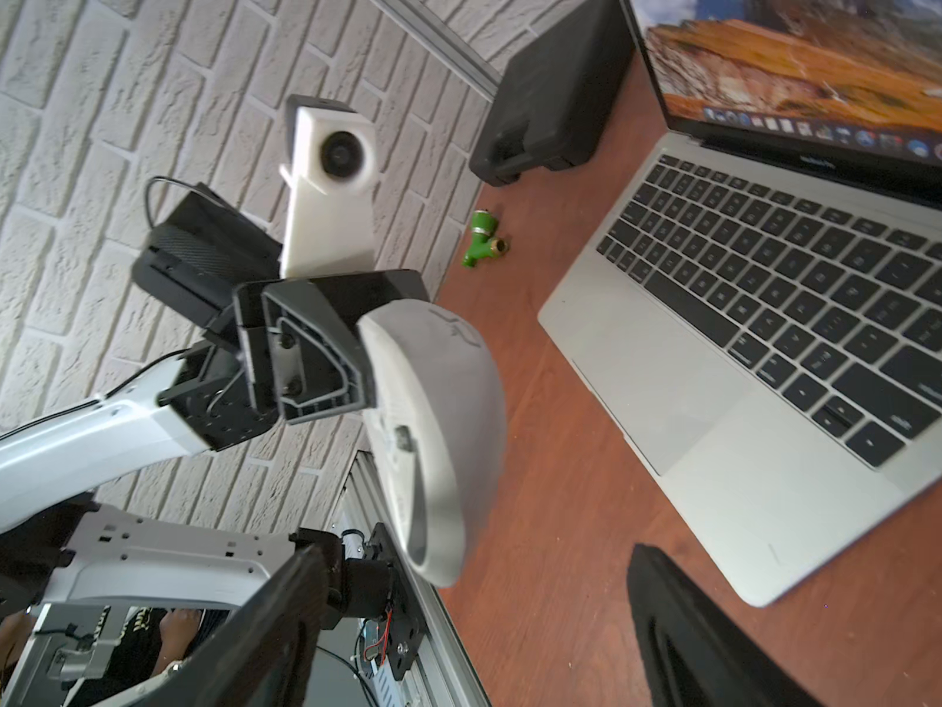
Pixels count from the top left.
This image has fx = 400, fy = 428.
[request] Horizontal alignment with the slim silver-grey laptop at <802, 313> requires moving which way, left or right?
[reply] My answer: right.
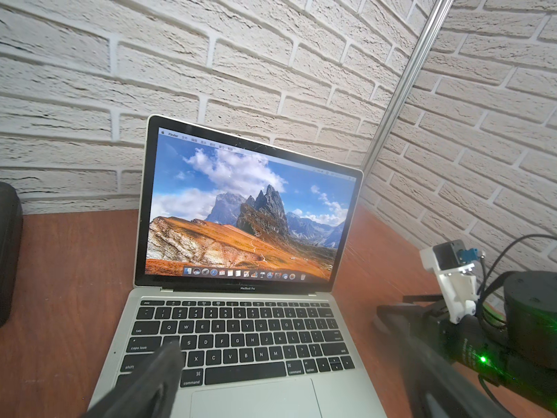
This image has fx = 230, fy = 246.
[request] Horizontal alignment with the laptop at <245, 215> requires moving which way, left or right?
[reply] My answer: left.
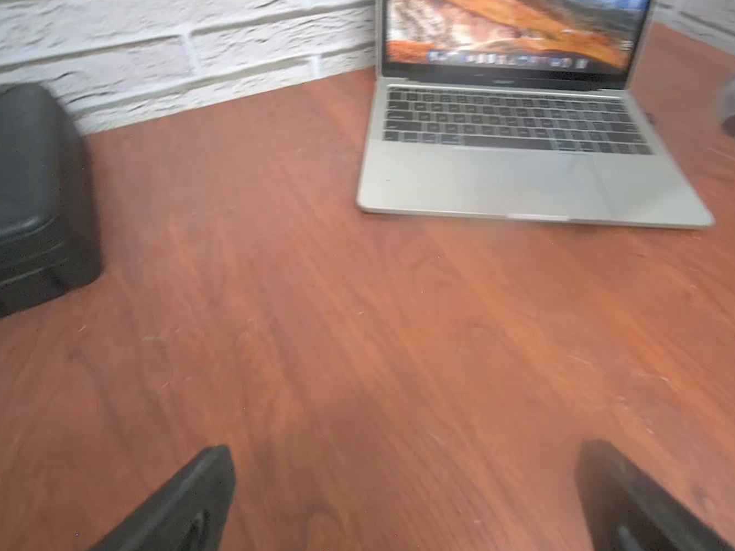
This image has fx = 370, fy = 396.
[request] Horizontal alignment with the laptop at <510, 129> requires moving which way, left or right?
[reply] My answer: right.
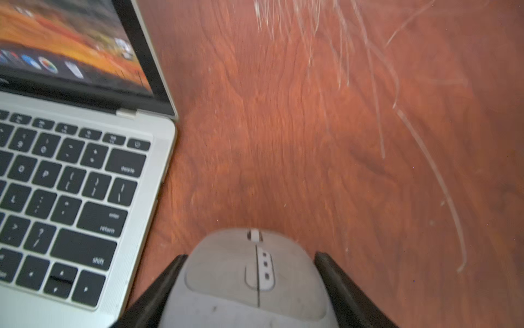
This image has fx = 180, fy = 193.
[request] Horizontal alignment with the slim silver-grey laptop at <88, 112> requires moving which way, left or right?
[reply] My answer: left.
